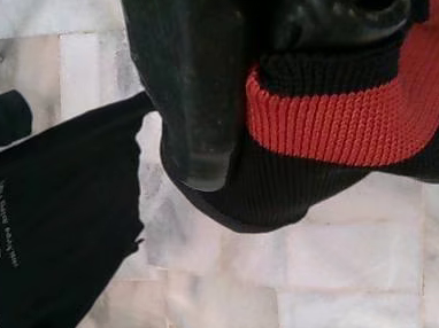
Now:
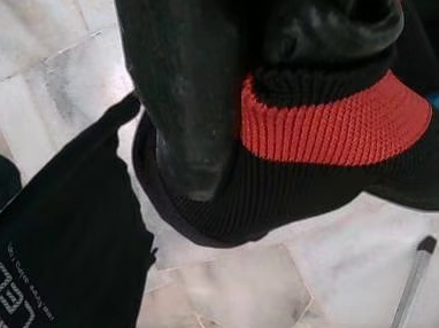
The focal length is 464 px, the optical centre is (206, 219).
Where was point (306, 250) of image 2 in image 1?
[293, 304]
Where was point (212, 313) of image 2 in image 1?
[182, 325]
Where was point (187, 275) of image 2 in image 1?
[173, 280]
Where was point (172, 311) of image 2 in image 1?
[147, 308]
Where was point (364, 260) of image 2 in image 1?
out of view
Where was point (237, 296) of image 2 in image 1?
[211, 319]
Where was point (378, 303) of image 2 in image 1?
out of view
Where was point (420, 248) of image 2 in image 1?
out of view
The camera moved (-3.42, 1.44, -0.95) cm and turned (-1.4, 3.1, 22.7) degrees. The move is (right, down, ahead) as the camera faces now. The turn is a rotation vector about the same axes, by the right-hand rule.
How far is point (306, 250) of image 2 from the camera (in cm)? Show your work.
Match in image 1: (293, 304)
Lens distortion: small
Without the rotation = (293, 304) rotated by (1.4, -3.1, -22.7) degrees = (291, 257)
Parallax in x = 291 - 306 = -15 px
Pixels from centre = 291 - 206 = 85 px
Depth = (focal length * move right - pixels from centre * move ahead) / parallax = (464 * (-3.42) - 85 * (-0.95)) / (-15) = (-1586.88 - (-80.75)) / (-15) = -1506.13 / (-15) = 100.4 cm
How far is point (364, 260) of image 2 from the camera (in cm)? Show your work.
Match in image 1: out of view, so can't triangulate
Depth by eye ≈ 99.8 cm
